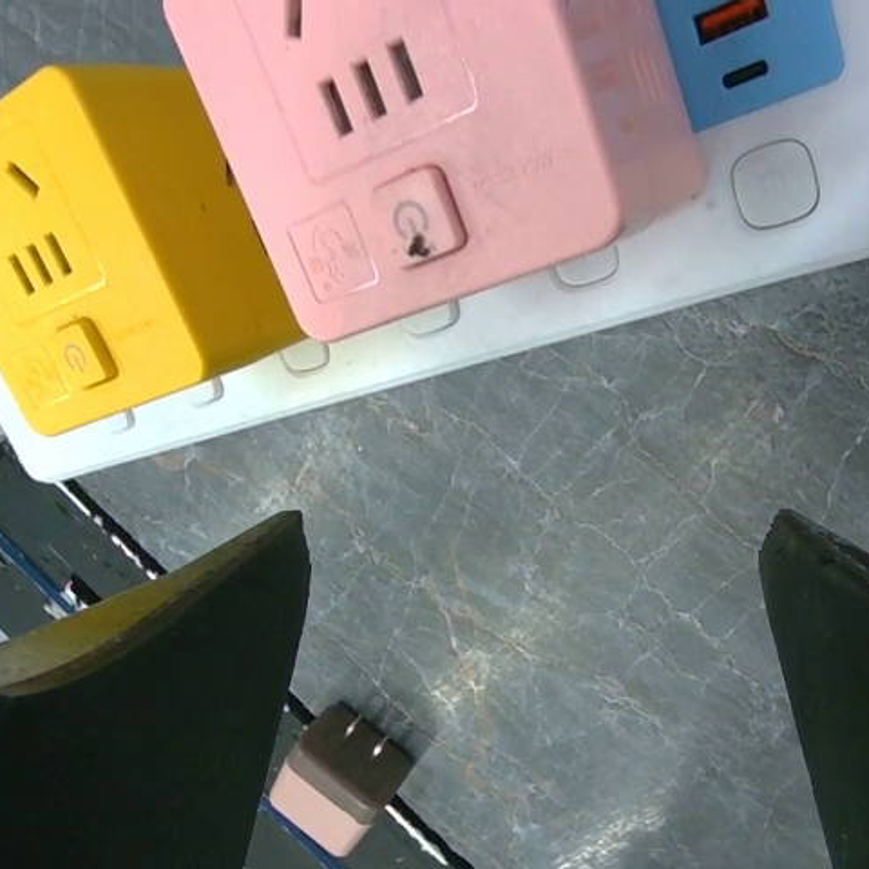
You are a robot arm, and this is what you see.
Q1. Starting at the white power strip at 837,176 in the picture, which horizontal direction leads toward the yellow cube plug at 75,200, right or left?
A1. Left.

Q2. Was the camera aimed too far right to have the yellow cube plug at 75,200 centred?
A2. Yes.

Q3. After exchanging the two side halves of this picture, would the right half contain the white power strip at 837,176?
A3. No.

